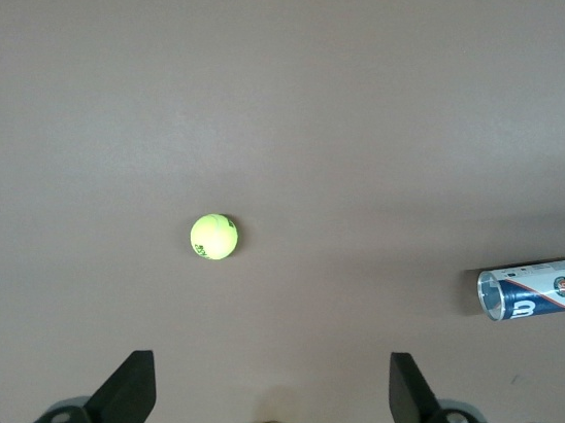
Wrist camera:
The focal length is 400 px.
is the camera less than 30 centimetres away from the can @ <552, 287>
Reply YES or NO.
NO
What depth would a depth sensor at the camera report for the spot at <180, 13>?
60.0 centimetres from the camera.
In this picture, how far from the camera is the spot at <296, 350>?
I'd estimate 64.8 centimetres.
What is the depth value of the spot at <1, 274>?
I'd estimate 65.4 centimetres.
